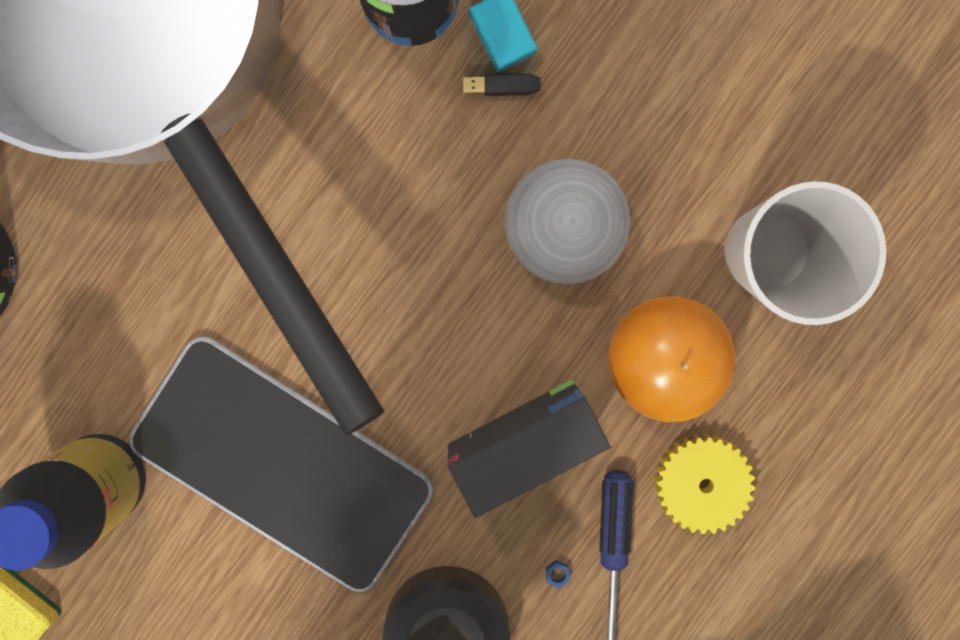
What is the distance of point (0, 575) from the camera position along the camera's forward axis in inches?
27.32

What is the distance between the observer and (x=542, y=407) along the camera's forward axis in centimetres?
66.8

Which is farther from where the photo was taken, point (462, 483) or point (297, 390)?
point (297, 390)

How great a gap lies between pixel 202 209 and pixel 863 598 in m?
0.437

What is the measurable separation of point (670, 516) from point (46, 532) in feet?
1.105

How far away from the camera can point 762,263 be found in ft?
2.309

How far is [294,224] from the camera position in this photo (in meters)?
0.700

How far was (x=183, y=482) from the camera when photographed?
0.701 meters

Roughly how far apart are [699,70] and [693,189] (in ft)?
0.217

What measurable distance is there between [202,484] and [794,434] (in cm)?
33.6

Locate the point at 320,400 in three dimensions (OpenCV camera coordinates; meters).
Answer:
(-0.090, 0.045, 0.708)

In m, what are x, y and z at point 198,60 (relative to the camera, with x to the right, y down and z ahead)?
(-0.155, -0.143, 0.689)

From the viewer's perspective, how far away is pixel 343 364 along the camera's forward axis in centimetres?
58.8

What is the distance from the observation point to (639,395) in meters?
0.659

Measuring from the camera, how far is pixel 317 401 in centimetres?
70.8

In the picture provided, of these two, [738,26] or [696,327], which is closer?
[696,327]
